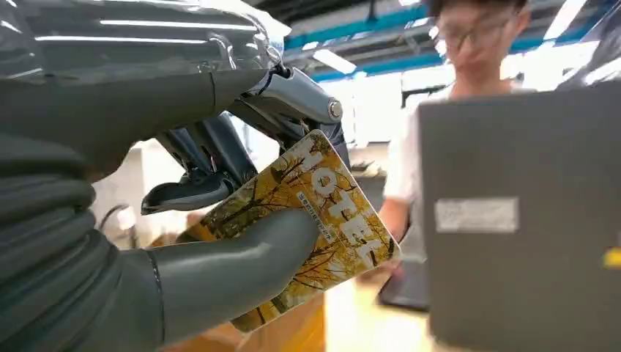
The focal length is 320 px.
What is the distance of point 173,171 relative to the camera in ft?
2.10

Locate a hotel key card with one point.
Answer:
[323, 213]
